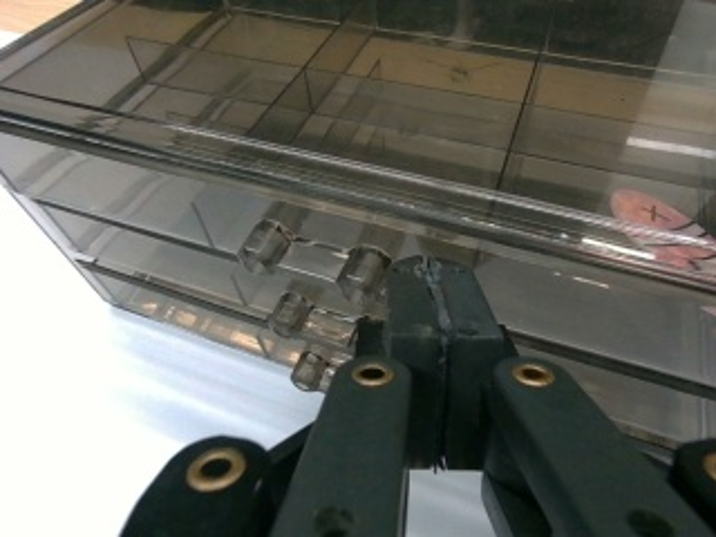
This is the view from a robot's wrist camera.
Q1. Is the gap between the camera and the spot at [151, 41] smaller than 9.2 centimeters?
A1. no

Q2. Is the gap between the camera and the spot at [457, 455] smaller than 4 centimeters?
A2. no

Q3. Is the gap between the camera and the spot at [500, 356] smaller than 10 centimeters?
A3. yes

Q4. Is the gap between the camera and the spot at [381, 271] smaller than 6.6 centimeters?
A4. no

